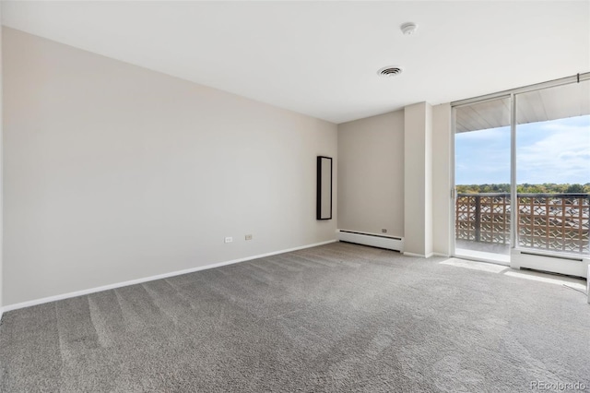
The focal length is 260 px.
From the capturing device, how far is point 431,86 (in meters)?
3.73

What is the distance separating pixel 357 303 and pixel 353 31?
2.64m

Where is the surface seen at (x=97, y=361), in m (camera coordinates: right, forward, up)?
(-1.31, 1.72, -1.09)

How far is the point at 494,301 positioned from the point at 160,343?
10.3ft

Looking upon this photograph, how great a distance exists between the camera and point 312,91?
13.1 feet

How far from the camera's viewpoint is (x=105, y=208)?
2.95 m

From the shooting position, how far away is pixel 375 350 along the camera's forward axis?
1848 mm

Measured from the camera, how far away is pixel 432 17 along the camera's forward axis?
225cm

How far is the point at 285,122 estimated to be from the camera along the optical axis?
485cm

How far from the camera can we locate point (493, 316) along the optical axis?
2.34 m

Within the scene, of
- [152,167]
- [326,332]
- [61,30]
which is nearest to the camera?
[326,332]

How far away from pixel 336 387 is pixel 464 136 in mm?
4453

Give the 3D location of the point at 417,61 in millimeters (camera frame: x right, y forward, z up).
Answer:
(1408, 3002, 1557)

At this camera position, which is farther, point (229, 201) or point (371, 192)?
point (371, 192)

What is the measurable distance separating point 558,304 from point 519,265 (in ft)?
4.30

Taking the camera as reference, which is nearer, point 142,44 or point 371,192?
point 142,44

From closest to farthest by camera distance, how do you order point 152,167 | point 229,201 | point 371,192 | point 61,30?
point 61,30 → point 152,167 → point 229,201 → point 371,192

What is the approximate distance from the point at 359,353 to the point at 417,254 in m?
3.19

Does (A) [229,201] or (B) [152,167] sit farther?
(A) [229,201]

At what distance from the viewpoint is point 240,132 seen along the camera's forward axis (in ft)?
13.7

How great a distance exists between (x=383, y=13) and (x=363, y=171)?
3.46 m

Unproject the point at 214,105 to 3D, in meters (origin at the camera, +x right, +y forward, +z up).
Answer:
(-1.19, 3.86, 1.34)

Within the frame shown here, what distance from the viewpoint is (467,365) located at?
1.68 metres
